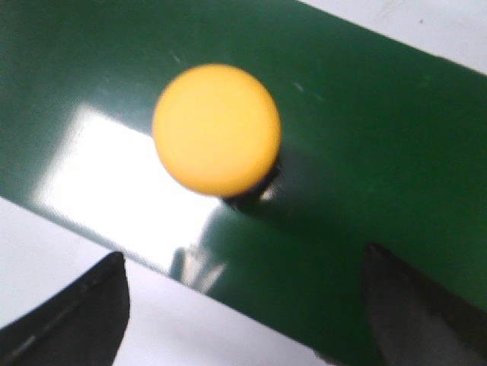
Determine whether the button near (x=217, y=126) is wider than 5.6 centimeters. Yes or no?
Answer:
No.
